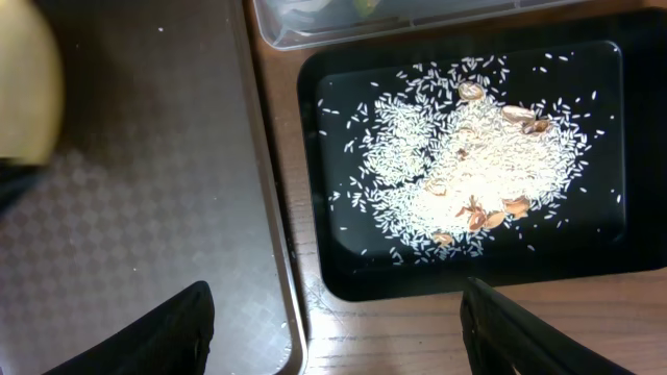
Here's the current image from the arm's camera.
(1) depth of the spot at pixel (x=204, y=40)
Solution: The image puts the spot at pixel (x=204, y=40) at a depth of 272 millimetres.
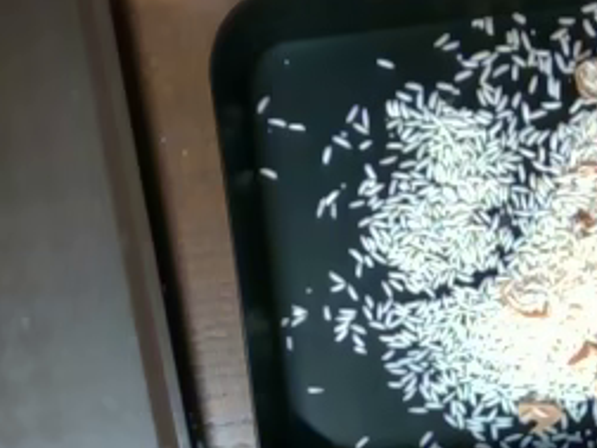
(2) depth of the spot at pixel (x=164, y=98)
Solution: The image puts the spot at pixel (x=164, y=98) at a depth of 284 millimetres.
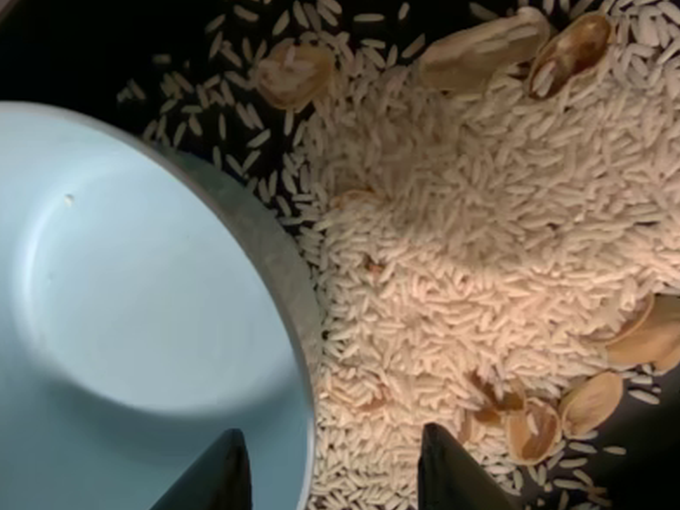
(3) depth of the spot at pixel (x=188, y=156)
Solution: The image puts the spot at pixel (x=188, y=156) at a depth of 146 millimetres.
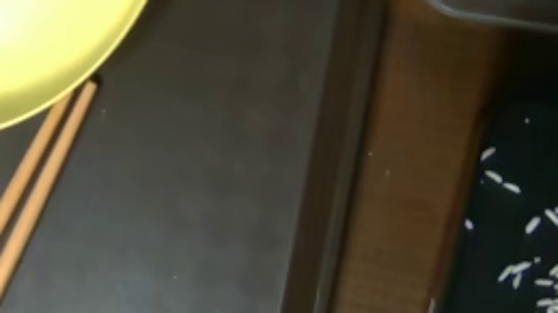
(4) depth of the spot at pixel (x=59, y=85)
Solution: The image puts the spot at pixel (x=59, y=85) at a depth of 248 millimetres.
